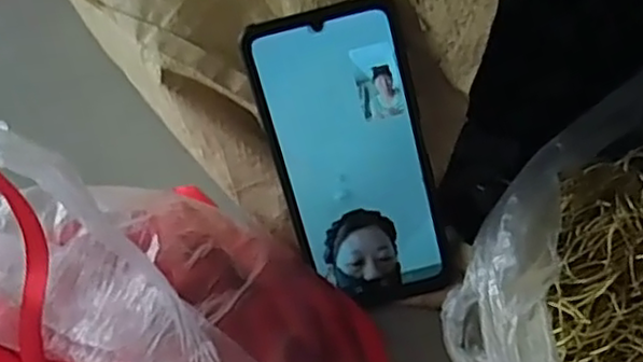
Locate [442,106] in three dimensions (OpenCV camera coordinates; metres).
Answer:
(0.067, -0.042, 0.394)

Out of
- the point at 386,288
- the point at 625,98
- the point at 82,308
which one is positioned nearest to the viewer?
the point at 82,308

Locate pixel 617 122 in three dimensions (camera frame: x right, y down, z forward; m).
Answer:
(0.160, -0.032, 0.374)

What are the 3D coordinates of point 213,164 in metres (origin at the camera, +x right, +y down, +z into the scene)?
(-0.061, -0.010, 0.419)

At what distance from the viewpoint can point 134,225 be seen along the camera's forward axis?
1.195 feet

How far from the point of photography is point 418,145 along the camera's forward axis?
383 mm

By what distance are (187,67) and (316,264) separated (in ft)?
0.417

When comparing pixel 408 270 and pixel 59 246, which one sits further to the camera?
pixel 408 270

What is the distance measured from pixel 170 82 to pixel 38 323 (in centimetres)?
13.8

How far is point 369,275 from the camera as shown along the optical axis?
41.0 cm

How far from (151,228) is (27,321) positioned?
6.8 cm

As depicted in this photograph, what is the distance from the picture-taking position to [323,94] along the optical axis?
373 millimetres

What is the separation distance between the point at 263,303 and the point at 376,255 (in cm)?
7.2

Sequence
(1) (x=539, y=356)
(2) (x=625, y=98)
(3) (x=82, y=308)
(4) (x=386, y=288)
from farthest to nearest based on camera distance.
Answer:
1. (4) (x=386, y=288)
2. (2) (x=625, y=98)
3. (3) (x=82, y=308)
4. (1) (x=539, y=356)

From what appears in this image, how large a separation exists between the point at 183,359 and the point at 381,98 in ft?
0.536

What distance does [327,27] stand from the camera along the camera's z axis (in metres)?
0.361

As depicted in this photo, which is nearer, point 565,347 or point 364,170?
point 565,347

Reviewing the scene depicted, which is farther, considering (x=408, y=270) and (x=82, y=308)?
(x=408, y=270)

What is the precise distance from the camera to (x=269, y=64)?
0.366m

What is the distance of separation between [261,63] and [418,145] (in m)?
0.093

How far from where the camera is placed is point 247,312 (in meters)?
0.372

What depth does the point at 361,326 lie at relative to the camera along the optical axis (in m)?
0.364

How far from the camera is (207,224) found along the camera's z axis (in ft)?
1.326
